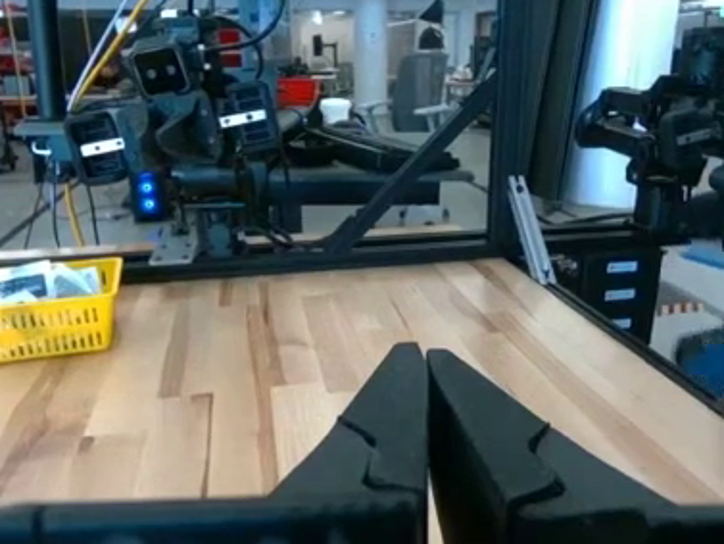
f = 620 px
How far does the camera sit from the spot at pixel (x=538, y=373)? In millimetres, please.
~404 millimetres
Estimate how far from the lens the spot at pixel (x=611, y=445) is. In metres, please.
~0.34 metres
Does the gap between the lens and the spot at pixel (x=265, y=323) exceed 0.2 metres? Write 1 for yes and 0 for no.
1
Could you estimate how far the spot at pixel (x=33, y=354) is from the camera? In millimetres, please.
~434 millimetres
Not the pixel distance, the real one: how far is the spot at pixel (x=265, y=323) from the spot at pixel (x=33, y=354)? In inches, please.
~6 inches
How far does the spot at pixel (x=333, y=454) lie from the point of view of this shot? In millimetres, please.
~69 millimetres
